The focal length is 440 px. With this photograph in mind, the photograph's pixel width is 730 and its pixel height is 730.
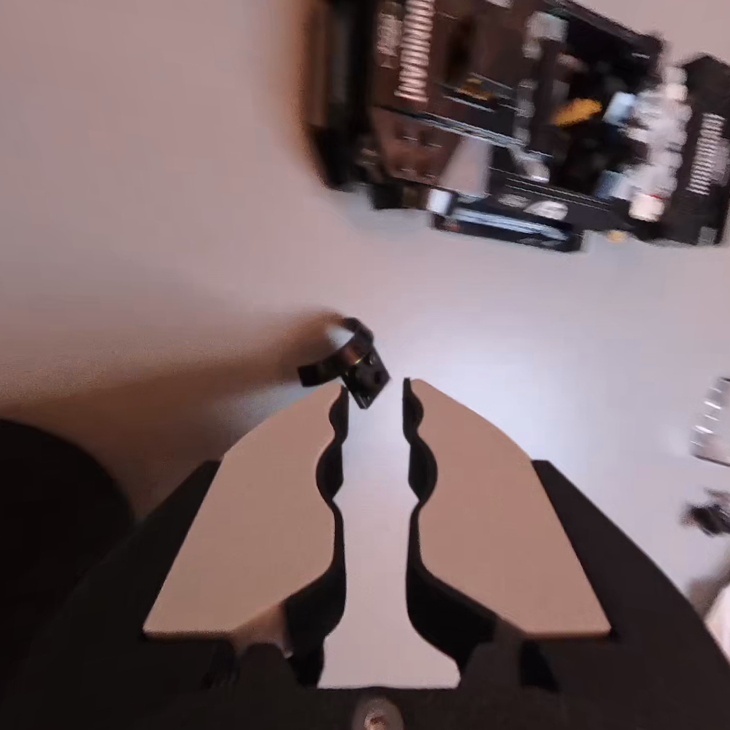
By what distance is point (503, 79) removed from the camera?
131 mm

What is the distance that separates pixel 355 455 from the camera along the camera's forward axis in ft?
0.545

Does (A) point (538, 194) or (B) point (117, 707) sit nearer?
(B) point (117, 707)

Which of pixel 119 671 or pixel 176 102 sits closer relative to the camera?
pixel 119 671

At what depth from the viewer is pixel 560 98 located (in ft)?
0.500

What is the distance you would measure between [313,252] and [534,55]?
0.295 feet

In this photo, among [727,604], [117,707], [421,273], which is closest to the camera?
[117,707]

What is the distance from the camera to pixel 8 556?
0.363 ft

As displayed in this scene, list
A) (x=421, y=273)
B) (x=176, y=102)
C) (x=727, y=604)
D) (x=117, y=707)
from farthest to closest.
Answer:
(x=727, y=604) → (x=421, y=273) → (x=176, y=102) → (x=117, y=707)

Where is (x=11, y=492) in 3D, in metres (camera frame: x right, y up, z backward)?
(-0.089, -0.033, -0.112)

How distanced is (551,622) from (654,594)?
18 mm

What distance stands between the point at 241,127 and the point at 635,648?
156mm

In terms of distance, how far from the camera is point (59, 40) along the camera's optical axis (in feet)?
0.407

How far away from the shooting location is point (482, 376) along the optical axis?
0.184m

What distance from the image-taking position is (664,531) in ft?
0.811

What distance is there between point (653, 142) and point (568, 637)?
0.183m

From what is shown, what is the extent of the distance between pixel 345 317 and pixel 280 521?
0.092 meters

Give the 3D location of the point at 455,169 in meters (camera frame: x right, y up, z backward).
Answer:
(0.028, 0.056, -0.139)

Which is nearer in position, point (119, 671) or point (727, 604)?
point (119, 671)

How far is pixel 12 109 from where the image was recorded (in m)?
0.121

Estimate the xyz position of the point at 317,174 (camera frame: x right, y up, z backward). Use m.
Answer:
(-0.014, 0.059, -0.151)

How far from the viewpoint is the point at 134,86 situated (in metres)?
0.131

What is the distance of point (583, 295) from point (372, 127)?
0.124m
